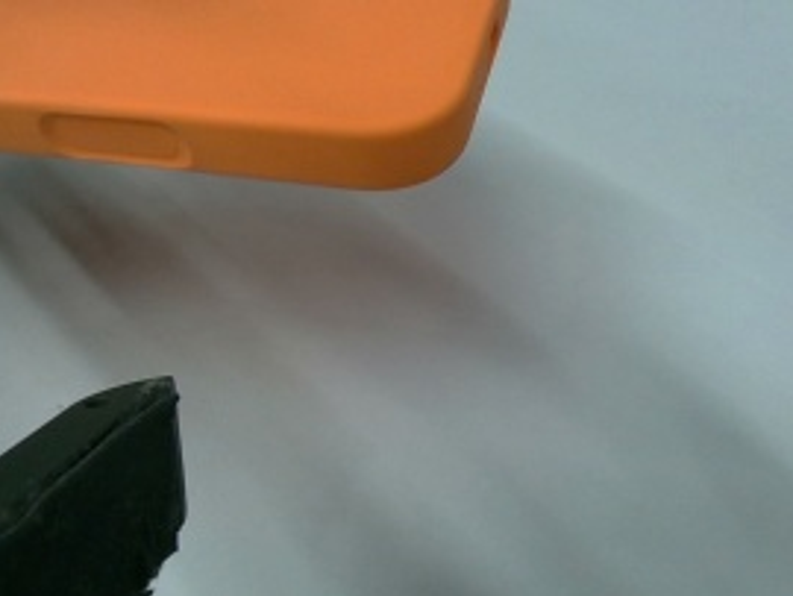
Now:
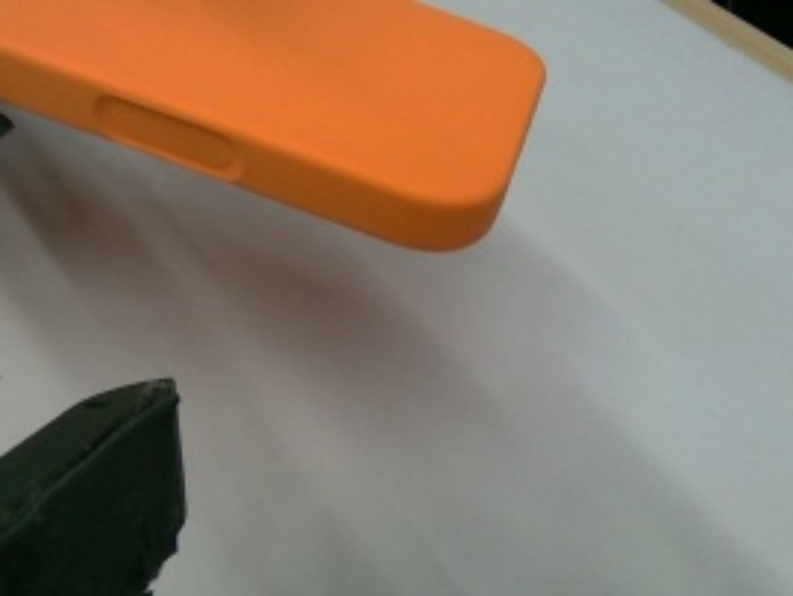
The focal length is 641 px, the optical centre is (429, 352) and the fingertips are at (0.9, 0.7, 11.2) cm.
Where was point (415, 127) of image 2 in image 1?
[359, 71]
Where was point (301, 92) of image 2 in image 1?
[239, 67]
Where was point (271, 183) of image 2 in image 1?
[219, 159]
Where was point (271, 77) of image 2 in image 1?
[209, 60]
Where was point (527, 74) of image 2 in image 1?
out of view
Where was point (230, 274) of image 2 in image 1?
[259, 264]
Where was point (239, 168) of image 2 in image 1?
[188, 153]
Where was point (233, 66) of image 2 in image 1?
[170, 59]
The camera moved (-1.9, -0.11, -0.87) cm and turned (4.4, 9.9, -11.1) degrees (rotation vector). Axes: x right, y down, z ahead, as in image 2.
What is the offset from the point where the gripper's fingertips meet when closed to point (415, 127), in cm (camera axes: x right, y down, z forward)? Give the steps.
Match in image 1: (359, 71)
Lens distortion: small
With the camera's turn undone = (359, 71) rotated by (-4.4, -9.9, 11.1) degrees = (300, 102)
Shift in x = 300 − 415 = -115 px
Pixels from centre = 300 − 429 = -129 px
Depth = (focal length × move right − pixels from centre × move ahead) ÷ shift = (641 × (-1.9) − (-129) × (-0.87)) ÷ (-115) = (-1217.9 − 112.23) ÷ (-115) = -1330.13 ÷ (-115) = 11.6 cm
Right of the camera = (x − centre x) × depth ÷ focal length = (415 − 429) × 11.6 ÷ 641 = -0.3 cm
Down from the camera = (y − centre y) × depth ÷ focal length = (127 − 352) × 11.6 ÷ 641 = -4.1 cm
Offset = (right, down, depth) − fingertips = (-0.3, -4.1, 11.6) − (0.9, 0.7, 11.2) = (-1.2, -4.8, 0.4) cm
Is that point where the fingertips would close? no
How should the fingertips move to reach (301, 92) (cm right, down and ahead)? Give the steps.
Match in image 1: (239, 67)
Lens distortion: small
With the camera's turn undone = (239, 67) rotated by (-4.4, -9.9, 11.1) degrees = (178, 66)
Shift in x = 178 − 301 = -123 px
Pixels from centre = 178 − 429 = -251 px
Depth = (focal length × move right − pixels from centre × move ahead) ÷ shift = (641 × (-1.9) − (-251) × (-0.87)) ÷ (-123) = (-1217.9 − 218.37) ÷ (-123) = -1436.27 ÷ (-123) = 11.7 cm
Right of the camera = (x − centre x) × depth ÷ focal length = (301 − 429) × 11.7 ÷ 641 = -2.3 cm
Down from the camera = (y − centre y) × depth ÷ focal length = (92 − 352) × 11.7 ÷ 641 = -4.7 cm
Offset = (right, down, depth) − fingertips = (-2.3, -4.7, 11.7) − (0.9, 0.7, 11.2) = (-3.2, -5.4, 0.5) cm
Is that point where the fingertips would close? no
